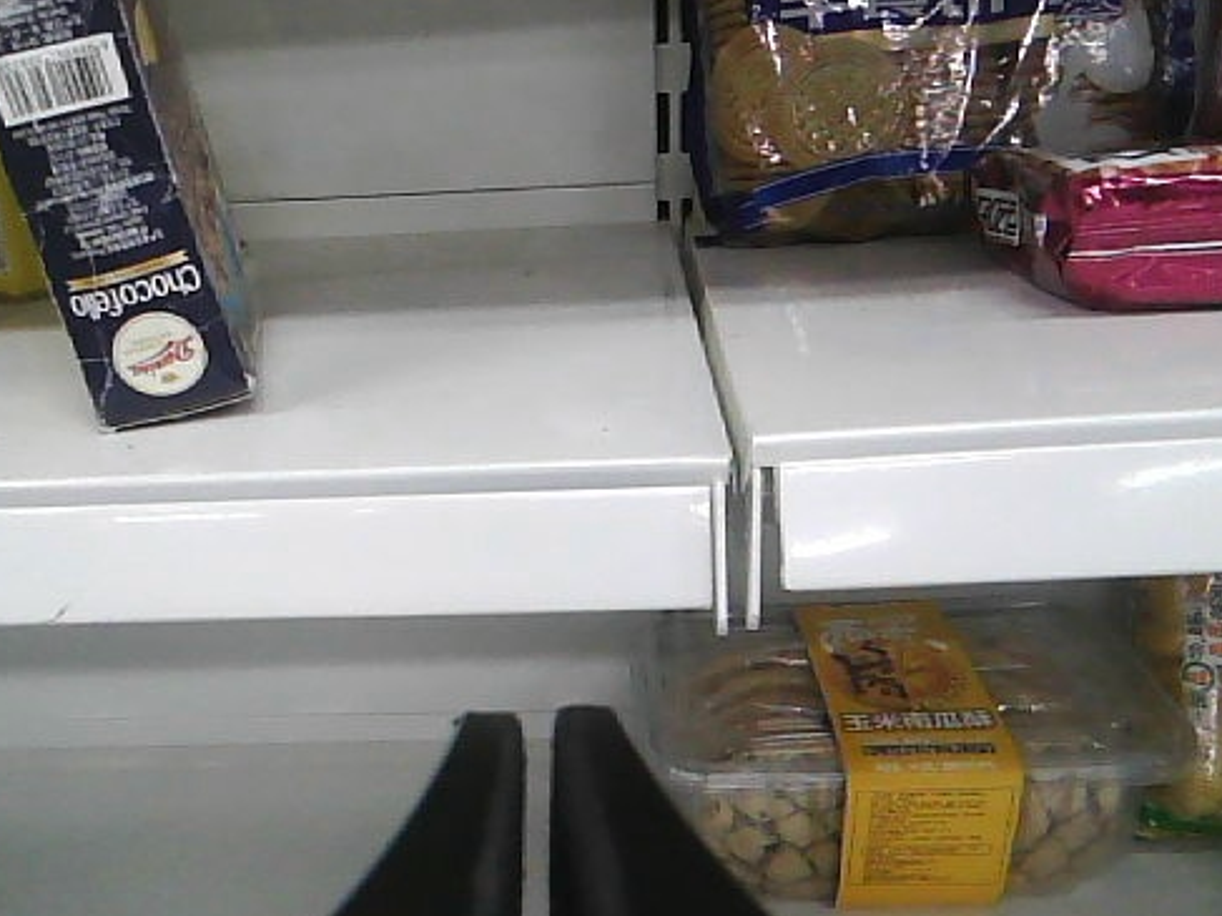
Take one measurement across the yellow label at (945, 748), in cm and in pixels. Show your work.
True size ≈ 7.4 cm
Endpoints: (844, 763), (1013, 738)
Apparent size = sqrt((1013 - 844)^2 + (763 - 738)^2) = 171 px
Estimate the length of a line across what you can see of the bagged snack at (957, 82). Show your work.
True size ≈ 17.8 cm
Endpoints: (693, 87), (1157, 79)
Apparent size = sqrt((1157 - 693)^2 + (87 - 79)^2) = 464 px
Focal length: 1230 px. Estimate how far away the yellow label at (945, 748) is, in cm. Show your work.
Distance from the camera = focal length * true size / apparent size = 1230 * 7.4 / 171 = 53.2 cm
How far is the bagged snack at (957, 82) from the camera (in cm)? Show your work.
Distance from the camera = focal length * true size / apparent size = 1230 * 17.8 / 464 = 47.2 cm
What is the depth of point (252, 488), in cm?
29.8
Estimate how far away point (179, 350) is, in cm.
33.0
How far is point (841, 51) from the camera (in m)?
0.481
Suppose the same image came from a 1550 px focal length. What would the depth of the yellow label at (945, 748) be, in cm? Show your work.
Distance from the camera = focal length * true size / apparent size = 1550 * 7.4 / 171 = 67.1 cm
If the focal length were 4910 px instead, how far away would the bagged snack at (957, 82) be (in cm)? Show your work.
Distance from the camera = focal length * true size / apparent size = 4910 * 17.8 / 464 = 188.4 cm
